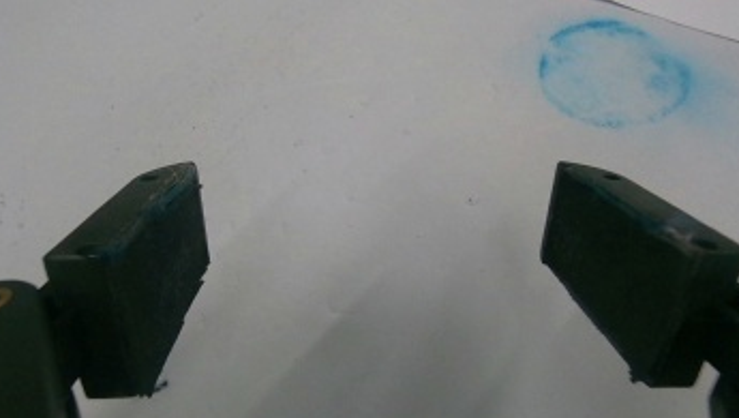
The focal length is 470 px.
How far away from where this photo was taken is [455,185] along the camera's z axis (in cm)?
14.3

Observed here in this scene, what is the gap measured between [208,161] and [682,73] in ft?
0.523

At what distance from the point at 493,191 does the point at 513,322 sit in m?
0.040

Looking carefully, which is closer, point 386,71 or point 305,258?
point 305,258

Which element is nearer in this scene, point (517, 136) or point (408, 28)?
point (517, 136)

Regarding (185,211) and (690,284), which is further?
(185,211)

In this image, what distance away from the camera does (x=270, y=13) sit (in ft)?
0.655

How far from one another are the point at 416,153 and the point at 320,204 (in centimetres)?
3.5

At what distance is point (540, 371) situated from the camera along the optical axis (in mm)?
113

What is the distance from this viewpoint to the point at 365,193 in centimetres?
14.6

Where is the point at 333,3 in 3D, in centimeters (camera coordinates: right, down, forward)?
(-1.6, -8.7, 19.8)

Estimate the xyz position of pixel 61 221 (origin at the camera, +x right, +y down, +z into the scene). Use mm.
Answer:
(-107, 4, 155)

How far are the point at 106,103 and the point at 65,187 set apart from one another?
41mm

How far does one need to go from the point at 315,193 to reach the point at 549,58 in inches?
3.70

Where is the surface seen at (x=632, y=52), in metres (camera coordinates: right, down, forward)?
(0.089, -0.053, 0.161)

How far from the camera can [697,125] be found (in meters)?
0.143

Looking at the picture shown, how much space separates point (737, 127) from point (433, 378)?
0.383 feet

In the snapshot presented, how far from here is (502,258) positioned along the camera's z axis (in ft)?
0.423

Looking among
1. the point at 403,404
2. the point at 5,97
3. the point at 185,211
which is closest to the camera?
the point at 185,211

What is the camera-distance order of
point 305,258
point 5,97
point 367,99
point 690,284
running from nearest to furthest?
point 690,284
point 305,258
point 367,99
point 5,97

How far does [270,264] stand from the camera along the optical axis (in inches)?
5.39

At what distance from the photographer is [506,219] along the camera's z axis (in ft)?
0.443

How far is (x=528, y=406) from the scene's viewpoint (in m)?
0.109
